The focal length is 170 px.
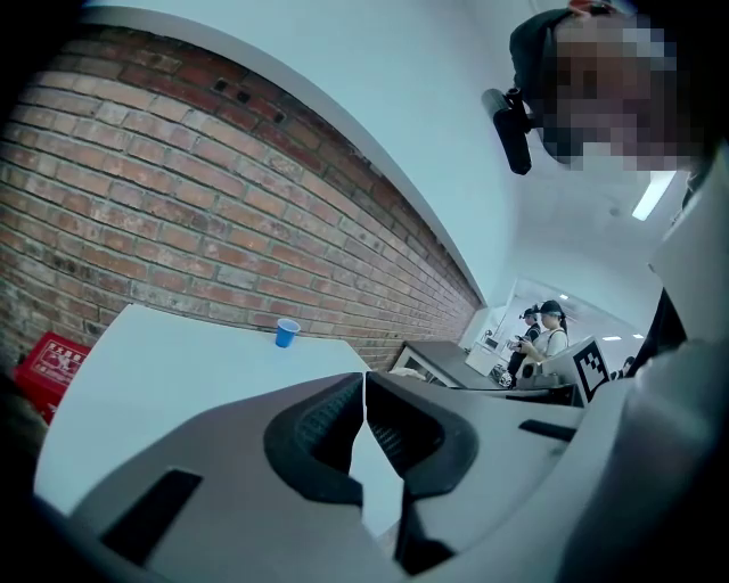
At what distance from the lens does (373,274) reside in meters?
0.804

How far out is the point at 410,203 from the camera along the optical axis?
0.707 meters

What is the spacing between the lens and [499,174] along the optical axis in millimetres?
1068

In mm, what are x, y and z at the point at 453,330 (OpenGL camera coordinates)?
(1177, -546, -2097)

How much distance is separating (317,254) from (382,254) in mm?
319

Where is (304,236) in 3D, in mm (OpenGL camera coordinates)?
(-199, 178, -544)

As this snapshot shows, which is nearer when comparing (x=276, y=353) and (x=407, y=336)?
(x=276, y=353)

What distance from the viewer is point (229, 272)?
43.8 cm

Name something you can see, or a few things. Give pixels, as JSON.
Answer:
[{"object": "red crate", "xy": [51, 363]}]

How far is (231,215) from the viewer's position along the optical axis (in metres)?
0.389

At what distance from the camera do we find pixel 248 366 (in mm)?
386

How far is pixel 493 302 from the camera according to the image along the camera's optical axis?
2.451 meters

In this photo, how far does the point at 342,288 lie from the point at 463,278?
1365 mm

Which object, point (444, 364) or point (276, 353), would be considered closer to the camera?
point (276, 353)

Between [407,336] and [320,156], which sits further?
[407,336]

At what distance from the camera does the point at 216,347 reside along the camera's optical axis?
0.372 meters

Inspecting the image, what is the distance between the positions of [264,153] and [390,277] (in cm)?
73.5

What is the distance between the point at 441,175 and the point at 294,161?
23.22 inches
